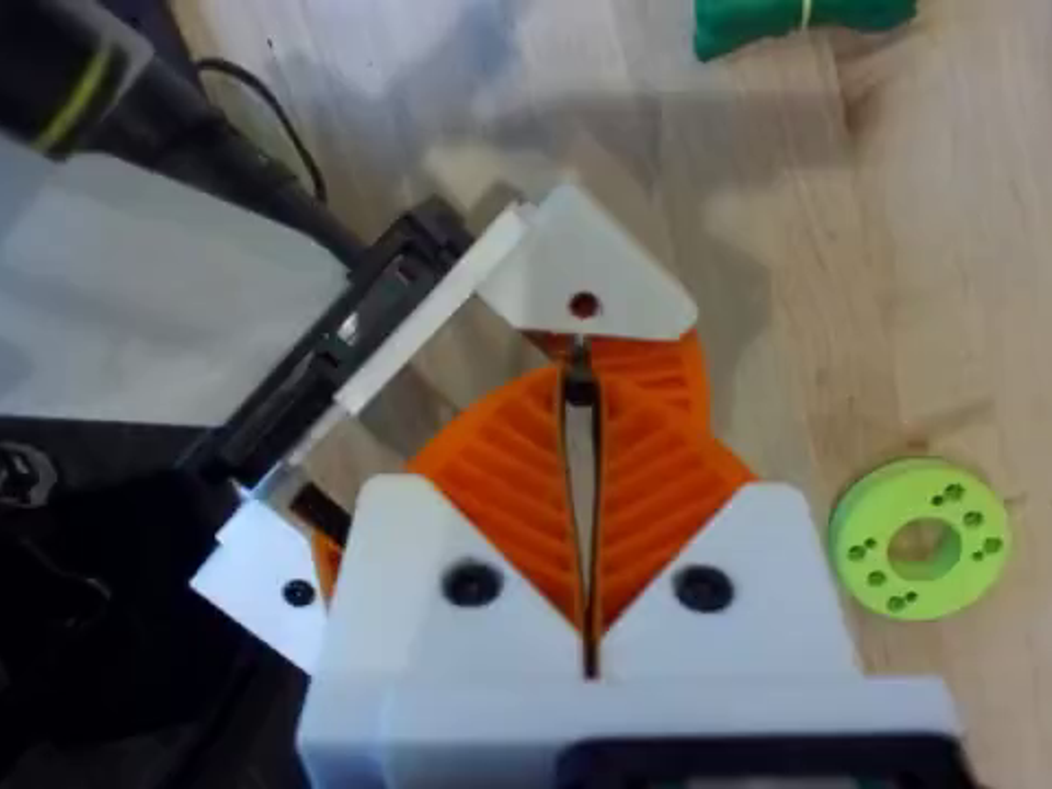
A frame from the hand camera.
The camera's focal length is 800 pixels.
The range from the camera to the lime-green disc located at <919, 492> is 42 centimetres.
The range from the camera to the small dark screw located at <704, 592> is 12 centimetres.
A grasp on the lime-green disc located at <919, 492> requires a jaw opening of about 9 centimetres.
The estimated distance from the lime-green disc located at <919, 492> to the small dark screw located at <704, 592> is 34 centimetres.
